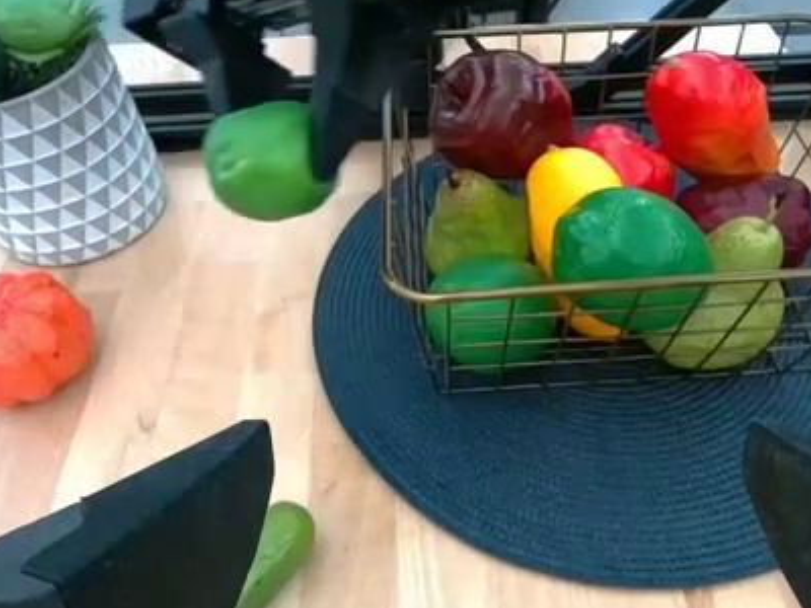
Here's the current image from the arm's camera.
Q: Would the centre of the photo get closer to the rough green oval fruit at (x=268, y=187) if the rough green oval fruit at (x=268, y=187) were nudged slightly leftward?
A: No.
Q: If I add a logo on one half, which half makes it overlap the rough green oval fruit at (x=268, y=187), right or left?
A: Left.
